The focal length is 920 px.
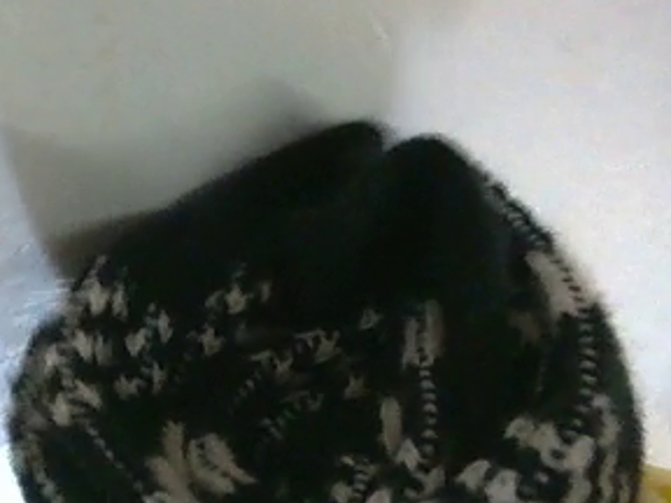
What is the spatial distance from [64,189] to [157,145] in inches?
0.41

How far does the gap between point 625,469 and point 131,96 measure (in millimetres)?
53

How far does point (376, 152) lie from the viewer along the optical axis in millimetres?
102

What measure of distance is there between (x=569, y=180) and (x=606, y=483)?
2.55 inches

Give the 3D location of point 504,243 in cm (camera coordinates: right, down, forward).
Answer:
(1.6, -0.1, 9.2)

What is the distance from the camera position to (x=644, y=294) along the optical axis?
0.175 meters

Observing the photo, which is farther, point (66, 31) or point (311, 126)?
point (311, 126)

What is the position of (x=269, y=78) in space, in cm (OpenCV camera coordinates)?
(-0.7, -1.7, 9.1)

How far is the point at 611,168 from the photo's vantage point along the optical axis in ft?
0.444

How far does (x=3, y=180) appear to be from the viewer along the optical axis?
85 mm

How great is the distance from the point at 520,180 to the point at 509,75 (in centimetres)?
2.2

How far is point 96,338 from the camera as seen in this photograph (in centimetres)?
9.2

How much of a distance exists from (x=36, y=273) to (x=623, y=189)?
87 mm

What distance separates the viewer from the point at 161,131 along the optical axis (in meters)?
0.090

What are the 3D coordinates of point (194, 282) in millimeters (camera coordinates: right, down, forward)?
(-15, 3, 98)

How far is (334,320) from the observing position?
0.103m

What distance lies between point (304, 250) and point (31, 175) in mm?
30

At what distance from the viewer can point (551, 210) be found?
0.448 feet

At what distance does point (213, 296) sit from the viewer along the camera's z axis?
99mm
